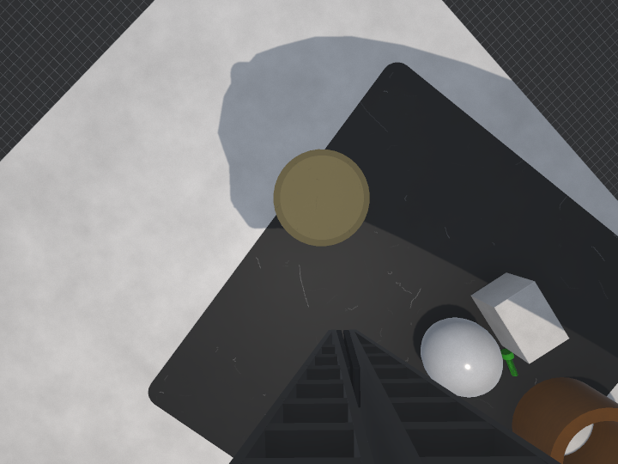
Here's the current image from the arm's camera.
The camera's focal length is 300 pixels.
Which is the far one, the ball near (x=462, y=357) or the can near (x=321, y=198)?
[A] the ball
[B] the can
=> [A] the ball
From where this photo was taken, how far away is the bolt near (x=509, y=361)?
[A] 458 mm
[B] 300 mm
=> [B] 300 mm
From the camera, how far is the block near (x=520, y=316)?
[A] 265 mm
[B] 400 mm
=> [A] 265 mm
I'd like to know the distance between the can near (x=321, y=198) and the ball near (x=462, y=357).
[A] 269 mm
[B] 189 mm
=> [B] 189 mm
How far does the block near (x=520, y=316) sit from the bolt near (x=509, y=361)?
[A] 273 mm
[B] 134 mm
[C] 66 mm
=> [C] 66 mm
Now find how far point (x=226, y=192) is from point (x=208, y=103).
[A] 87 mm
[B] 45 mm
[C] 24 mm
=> [A] 87 mm
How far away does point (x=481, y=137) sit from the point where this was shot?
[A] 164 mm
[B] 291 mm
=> [B] 291 mm
